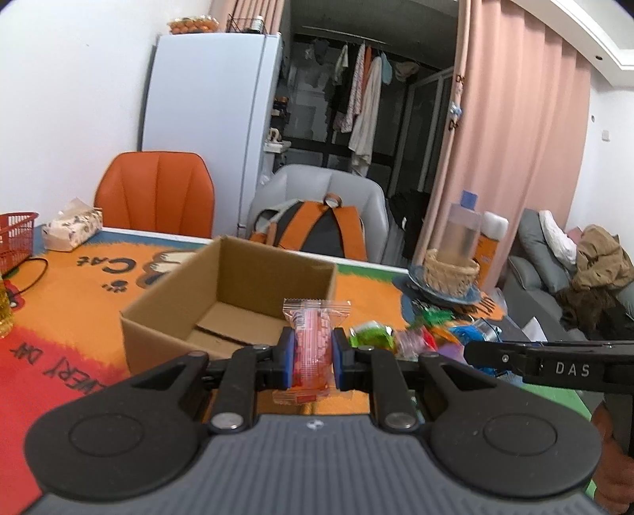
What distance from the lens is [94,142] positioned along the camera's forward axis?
749 millimetres

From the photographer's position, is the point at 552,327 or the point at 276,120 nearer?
the point at 552,327

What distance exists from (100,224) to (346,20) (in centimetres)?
279.5

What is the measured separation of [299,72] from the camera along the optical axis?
3.022 meters

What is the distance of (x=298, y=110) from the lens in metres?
3.086

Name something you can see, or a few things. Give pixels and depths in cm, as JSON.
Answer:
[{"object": "cardboard box", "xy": [222, 301], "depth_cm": 40.0}]

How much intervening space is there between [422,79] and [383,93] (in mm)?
516

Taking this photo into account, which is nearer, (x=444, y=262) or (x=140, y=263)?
(x=140, y=263)

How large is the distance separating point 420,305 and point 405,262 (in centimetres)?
153.7

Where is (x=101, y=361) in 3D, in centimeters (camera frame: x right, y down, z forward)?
(-23.6, 10.8, 25.2)

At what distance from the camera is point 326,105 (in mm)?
3135

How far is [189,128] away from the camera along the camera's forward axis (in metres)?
1.039

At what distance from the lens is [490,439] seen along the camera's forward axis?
47 millimetres

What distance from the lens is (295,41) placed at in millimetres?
2544

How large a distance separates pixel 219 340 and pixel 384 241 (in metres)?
0.704

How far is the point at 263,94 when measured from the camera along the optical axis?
102.6 centimetres

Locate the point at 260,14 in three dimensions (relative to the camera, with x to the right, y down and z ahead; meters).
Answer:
(-0.298, -1.388, 1.178)

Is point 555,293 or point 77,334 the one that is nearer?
point 77,334
